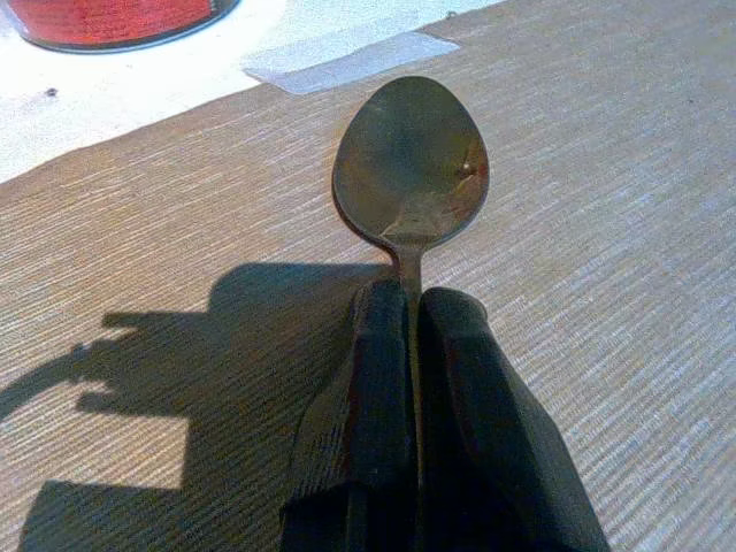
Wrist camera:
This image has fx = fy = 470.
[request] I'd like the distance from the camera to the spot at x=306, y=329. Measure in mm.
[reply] 105 millimeters.
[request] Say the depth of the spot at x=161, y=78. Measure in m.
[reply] 0.174 meters.
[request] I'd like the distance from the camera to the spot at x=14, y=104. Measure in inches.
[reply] 6.6 inches.
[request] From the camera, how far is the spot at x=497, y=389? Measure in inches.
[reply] 2.7 inches.
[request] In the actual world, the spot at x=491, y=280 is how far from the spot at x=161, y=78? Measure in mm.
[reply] 145 millimeters.
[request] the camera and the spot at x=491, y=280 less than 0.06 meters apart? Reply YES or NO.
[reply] NO.
